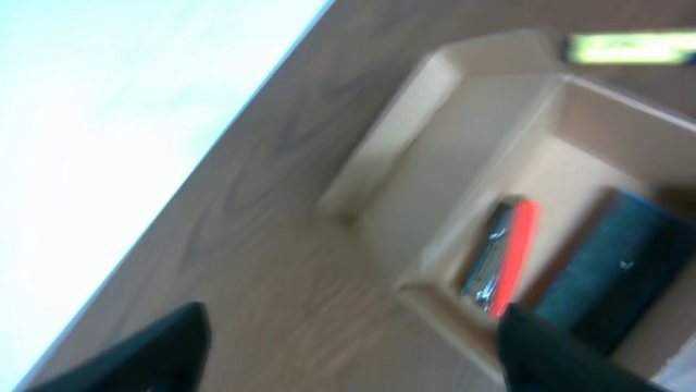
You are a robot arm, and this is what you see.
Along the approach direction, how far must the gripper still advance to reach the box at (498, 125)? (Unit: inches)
Estimated 7.4 inches.
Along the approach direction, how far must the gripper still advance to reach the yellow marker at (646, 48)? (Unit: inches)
Estimated 10.1 inches.
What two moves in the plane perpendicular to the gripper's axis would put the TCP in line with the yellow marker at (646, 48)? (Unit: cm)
The alignment correction needed for the yellow marker at (646, 48) in the gripper's own frame is 25.4 centimeters to the right and 5.4 centimeters up.
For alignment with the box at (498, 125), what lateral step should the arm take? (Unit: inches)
For the box at (498, 125): 4.3 inches to the right.
